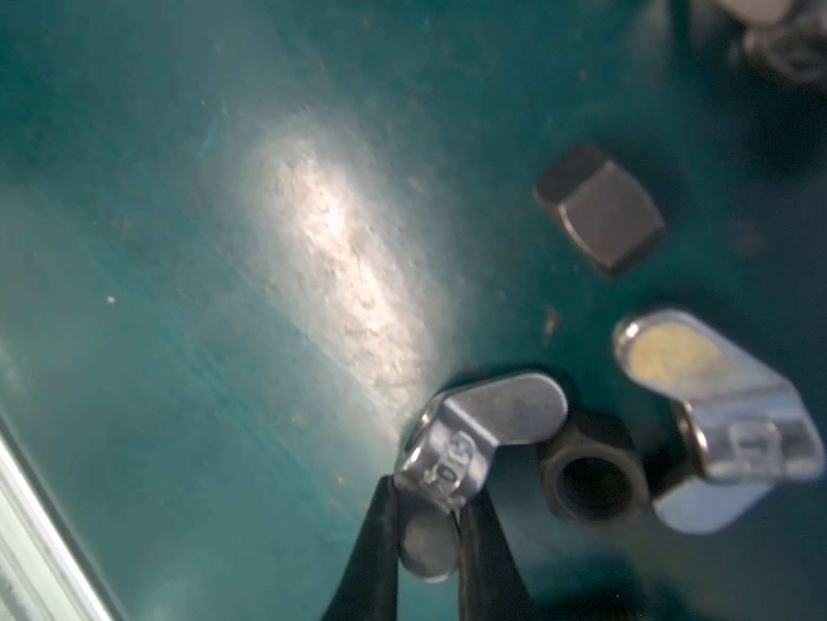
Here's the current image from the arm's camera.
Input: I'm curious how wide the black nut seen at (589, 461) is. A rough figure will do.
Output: Approximately 21 mm
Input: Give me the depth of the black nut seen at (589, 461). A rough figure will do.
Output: Approximately 84 mm
